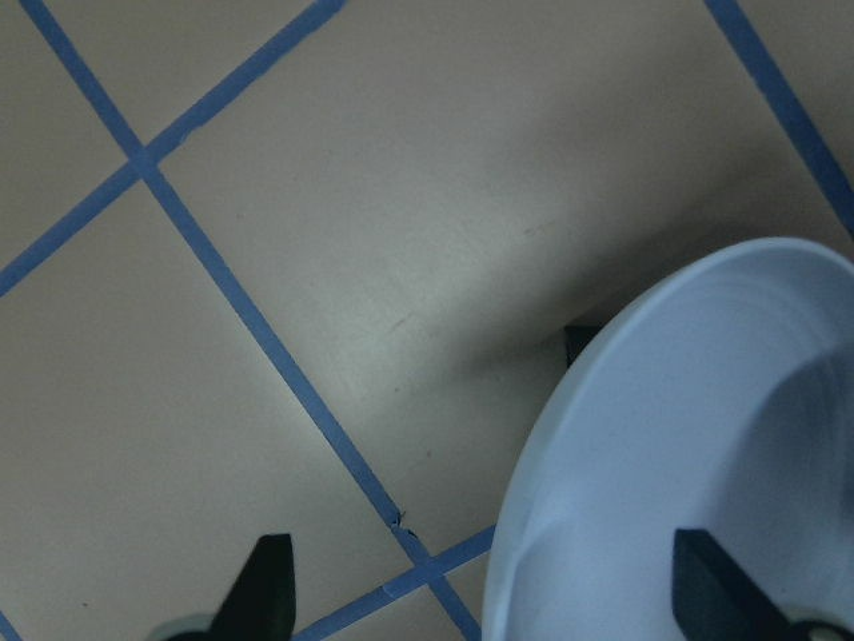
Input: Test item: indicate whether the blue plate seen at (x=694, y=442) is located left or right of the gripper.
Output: Compared with the jaws, the blue plate seen at (x=694, y=442) is off to the right.
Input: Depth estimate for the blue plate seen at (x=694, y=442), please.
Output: The estimated depth of the blue plate seen at (x=694, y=442) from the camera is 22.3cm.
